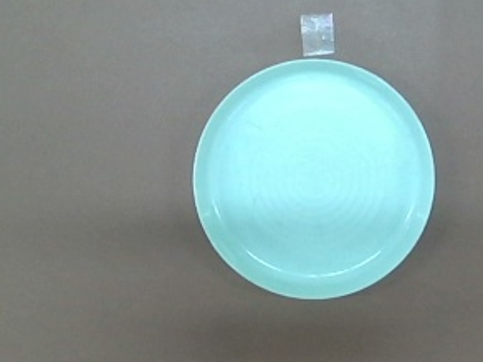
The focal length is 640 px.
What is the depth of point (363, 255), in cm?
51.5
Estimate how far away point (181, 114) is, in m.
0.50
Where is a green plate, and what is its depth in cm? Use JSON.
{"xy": [315, 162], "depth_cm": 50.1}
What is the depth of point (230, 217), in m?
0.51
